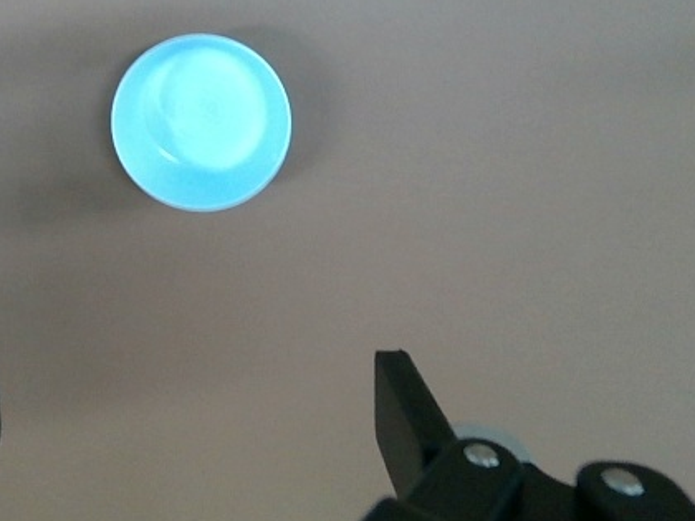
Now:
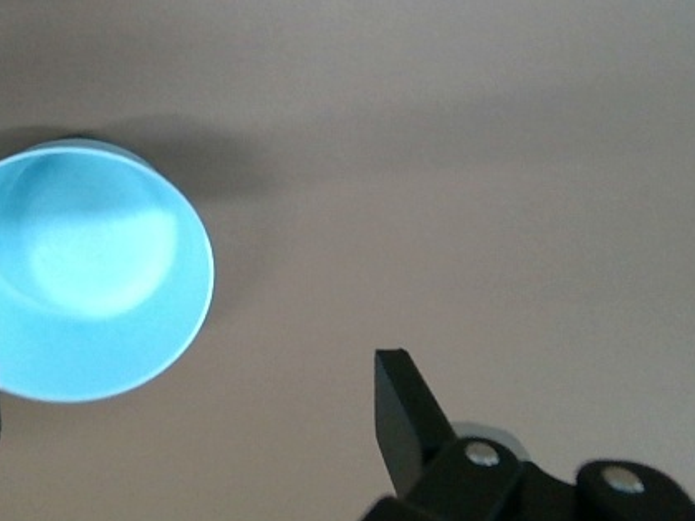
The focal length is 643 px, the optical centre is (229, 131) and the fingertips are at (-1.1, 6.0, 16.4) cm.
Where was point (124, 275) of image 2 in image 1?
[234, 142]
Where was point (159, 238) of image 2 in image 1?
[256, 114]
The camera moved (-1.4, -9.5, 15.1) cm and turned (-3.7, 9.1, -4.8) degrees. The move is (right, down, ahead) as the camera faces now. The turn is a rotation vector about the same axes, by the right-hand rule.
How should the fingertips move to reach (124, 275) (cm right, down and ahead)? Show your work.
Match in image 1: (234, 142)
Lens distortion: small
Without the rotation = (234, 142) rotated by (3.7, -9.1, 4.8) degrees = (132, 96)
Shift in y = 96 − 275 = -179 px
Pixels from centre = 96 − 131 = -35 px
Depth = (focal length × move down − pixels from centre × move ahead) / shift = (643 × (-9.5) − (-35) × 15.1) / (-179) = (-6108.5 − (-528.5)) / (-179) = -5580 / (-179) = 31.2 cm
Right of the camera = (x − centre x) × depth / focal length = (124 − 229) × 31.2 / 643 = -5.1 cm
Down from the camera = (y − centre y) × depth / focal length = (275 − 131) × 31.2 / 643 = 7.0 cm
Offset = (right, down, depth) − fingertips = (-5.1, 7.0, 31.2) − (-1.1, 6.0, 16.4) = (-4.0, 1.0, 14.8) cm
Between the fingers? no
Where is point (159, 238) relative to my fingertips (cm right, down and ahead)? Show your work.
Match in image 1: (256, 114)
Lens distortion: small
Without the rotation = (256, 114) rotated by (3.7, -9.1, 4.8) degrees = (157, 70)
Shift in y = 70 − 238 = -168 px
Pixels from centre = 70 − 131 = -61 px
Depth = (focal length × move down − pixels from centre × move ahead) / shift = (643 × (-9.5) − (-61) × 15.1) / (-168) = (-6108.5 − (-921.1)) / (-168) = -5187.4 / (-168) = 30.9 cm
Right of the camera = (x − centre x) × depth / focal length = (159 − 229) × 30.9 / 643 = -3.4 cm
Down from the camera = (y − centre y) × depth / focal length = (238 − 131) × 30.9 / 643 = 5.1 cm
Offset = (right, down, depth) − fingertips = (-3.4, 5.1, 30.9) − (-1.1, 6.0, 16.4) = (-2.3, -0.9, 14.5) cm
Between the fingers? no
